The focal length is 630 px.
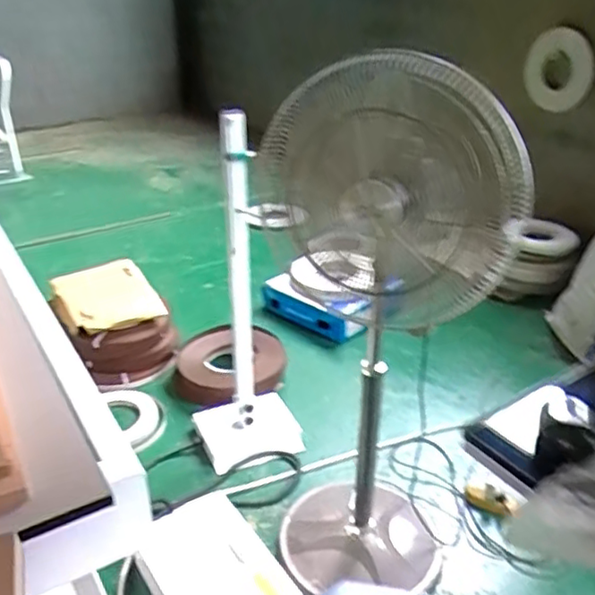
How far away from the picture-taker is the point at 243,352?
213.2cm

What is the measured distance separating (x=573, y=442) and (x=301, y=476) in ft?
5.063

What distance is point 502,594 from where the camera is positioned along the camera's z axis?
159.9 cm

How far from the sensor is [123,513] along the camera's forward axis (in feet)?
2.615

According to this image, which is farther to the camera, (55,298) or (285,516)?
(55,298)

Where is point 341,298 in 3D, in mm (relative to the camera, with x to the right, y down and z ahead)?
(200, 4, 2897)

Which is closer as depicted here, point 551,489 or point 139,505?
point 551,489

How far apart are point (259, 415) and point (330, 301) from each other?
940 mm

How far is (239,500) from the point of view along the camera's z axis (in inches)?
71.96

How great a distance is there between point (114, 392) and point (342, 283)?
119.3 cm

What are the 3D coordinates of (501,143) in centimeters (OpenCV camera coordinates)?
(34.1, -25.7, 106.2)

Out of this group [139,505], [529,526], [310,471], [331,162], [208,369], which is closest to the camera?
[529,526]

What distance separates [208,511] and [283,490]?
27.8cm

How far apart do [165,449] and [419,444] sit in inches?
31.90

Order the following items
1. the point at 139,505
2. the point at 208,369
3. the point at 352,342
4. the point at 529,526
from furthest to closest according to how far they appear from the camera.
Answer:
the point at 352,342 → the point at 208,369 → the point at 139,505 → the point at 529,526

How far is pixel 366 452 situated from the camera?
163.9 cm

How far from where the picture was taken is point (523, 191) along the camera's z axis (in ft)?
3.547

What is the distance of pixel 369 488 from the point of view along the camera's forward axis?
166.9 centimetres

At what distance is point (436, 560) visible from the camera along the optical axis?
5.431 feet

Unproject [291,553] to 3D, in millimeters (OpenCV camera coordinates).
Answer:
(-16, 671, 1658)

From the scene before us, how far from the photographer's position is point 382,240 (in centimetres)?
119.0

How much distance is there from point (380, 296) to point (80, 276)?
1254 millimetres

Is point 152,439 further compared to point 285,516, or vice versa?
point 152,439
